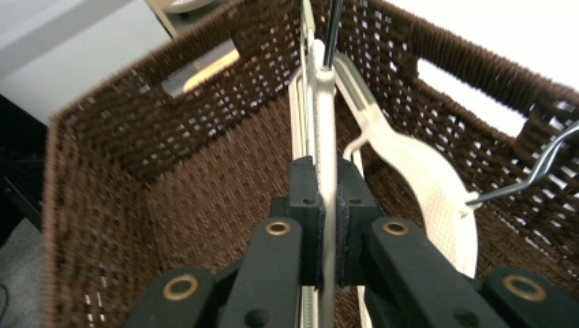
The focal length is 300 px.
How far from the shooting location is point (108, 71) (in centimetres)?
122.0

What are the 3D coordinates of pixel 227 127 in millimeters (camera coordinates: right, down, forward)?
(-71, -41, 338)

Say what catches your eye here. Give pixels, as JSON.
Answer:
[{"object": "wire hook", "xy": [540, 167]}]

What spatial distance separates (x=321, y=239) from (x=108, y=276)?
0.590ft

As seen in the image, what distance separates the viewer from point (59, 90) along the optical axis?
3.821ft

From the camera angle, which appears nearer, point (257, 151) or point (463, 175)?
point (463, 175)

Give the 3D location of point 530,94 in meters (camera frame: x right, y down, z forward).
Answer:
(0.120, -0.034, 0.147)

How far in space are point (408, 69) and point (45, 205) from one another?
26.7cm

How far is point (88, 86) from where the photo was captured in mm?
1214

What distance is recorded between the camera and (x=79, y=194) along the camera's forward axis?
0.215 metres

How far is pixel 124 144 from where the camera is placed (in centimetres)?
28.9

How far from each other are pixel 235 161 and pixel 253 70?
9.8cm

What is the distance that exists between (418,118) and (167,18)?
1.335m

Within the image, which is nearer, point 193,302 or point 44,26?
point 193,302

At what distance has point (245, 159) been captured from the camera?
31.3 centimetres

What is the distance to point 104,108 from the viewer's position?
25.8 centimetres

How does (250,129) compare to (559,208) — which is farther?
(250,129)

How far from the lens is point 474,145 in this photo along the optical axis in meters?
0.204
